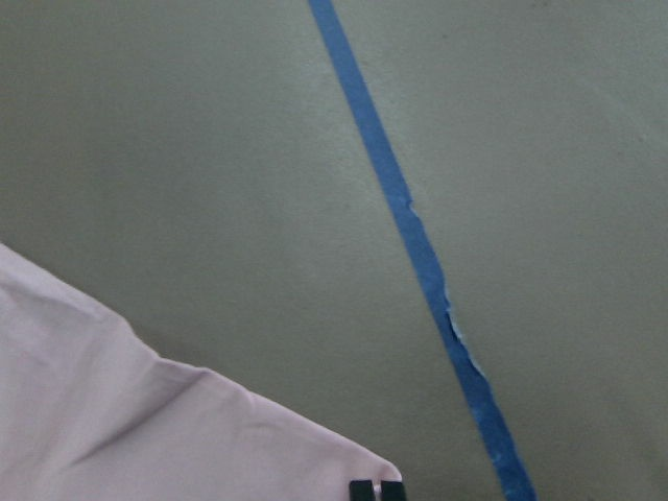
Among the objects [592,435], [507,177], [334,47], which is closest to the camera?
[592,435]

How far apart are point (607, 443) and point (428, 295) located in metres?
0.079

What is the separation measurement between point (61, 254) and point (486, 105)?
0.619ft

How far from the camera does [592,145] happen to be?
197mm

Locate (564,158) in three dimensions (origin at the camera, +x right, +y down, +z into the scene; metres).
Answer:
(0.093, -0.037, 0.196)

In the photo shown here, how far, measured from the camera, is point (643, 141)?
195 mm

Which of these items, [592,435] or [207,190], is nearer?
[592,435]

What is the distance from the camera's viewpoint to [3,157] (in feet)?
0.703

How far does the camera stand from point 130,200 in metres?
0.204

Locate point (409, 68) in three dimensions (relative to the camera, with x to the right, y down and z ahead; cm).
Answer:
(3.3, -7.9, 21.2)

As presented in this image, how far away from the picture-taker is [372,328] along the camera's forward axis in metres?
0.182

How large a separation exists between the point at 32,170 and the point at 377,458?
188 mm

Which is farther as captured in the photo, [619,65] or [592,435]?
[619,65]

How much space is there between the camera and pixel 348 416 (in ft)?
0.571

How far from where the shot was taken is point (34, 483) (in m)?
0.169

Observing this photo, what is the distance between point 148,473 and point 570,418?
151 mm

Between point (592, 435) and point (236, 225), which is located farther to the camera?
point (236, 225)

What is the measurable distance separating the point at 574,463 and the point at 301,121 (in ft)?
0.548

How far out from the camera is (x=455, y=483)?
16.6cm

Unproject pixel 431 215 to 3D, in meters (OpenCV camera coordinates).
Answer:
(0.038, -0.013, 0.193)

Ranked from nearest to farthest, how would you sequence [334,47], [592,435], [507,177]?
1. [592,435]
2. [507,177]
3. [334,47]

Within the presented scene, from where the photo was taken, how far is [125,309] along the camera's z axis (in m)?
0.191

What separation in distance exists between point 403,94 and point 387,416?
13.2cm
